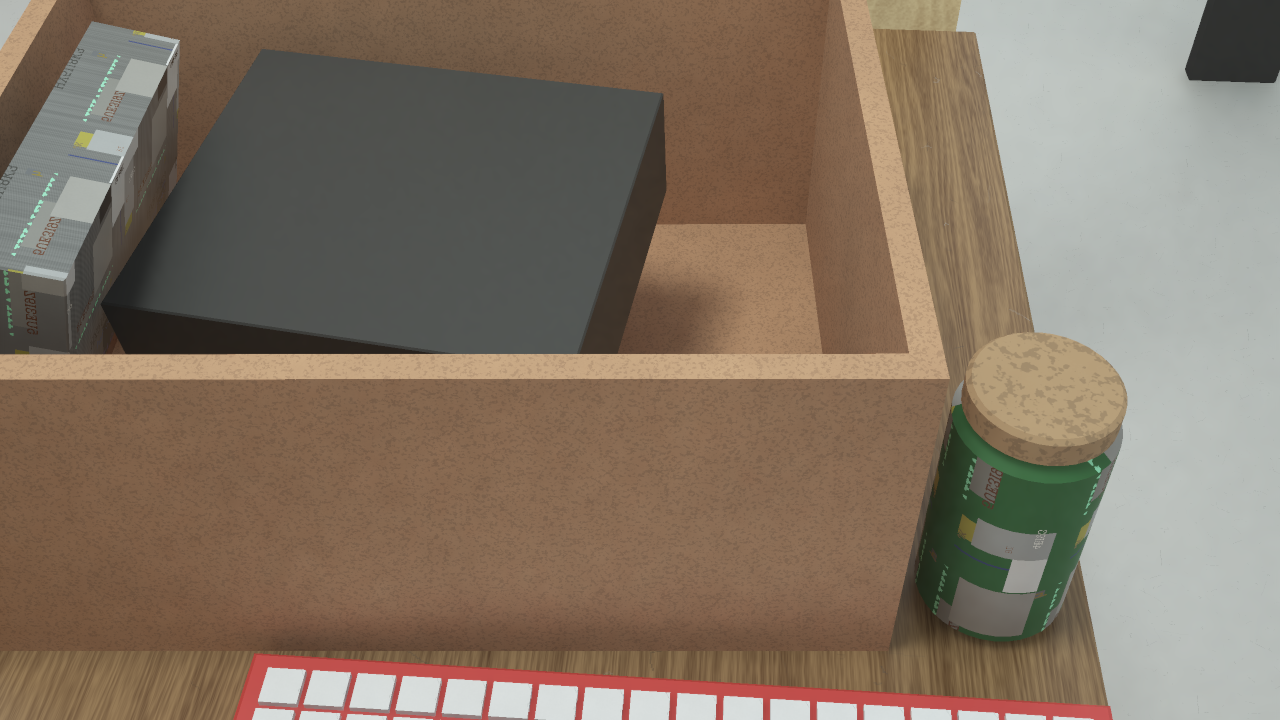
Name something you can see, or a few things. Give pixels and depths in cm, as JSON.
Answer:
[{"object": "box", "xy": [86, 190], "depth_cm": 53.7}]

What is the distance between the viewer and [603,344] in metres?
0.580

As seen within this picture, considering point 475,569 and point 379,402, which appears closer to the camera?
point 379,402

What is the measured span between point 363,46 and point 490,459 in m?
0.301

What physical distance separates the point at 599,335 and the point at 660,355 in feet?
0.305

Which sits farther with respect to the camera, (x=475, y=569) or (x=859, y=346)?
(x=859, y=346)

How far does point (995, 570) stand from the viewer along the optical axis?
0.555 meters

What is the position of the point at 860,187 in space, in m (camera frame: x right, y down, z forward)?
(0.096, -0.075, 0.589)

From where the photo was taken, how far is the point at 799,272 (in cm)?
76.3

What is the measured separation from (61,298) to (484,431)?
0.167m

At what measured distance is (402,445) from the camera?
1.630 feet

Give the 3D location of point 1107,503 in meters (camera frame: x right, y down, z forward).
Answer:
(0.597, 0.183, 1.738)

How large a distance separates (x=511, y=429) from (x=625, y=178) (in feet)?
0.511

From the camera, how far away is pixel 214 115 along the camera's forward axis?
0.740 meters

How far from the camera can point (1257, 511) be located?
5.670 ft

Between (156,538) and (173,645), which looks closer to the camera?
(156,538)

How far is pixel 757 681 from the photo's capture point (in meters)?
0.581

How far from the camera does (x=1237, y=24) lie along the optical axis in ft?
7.633
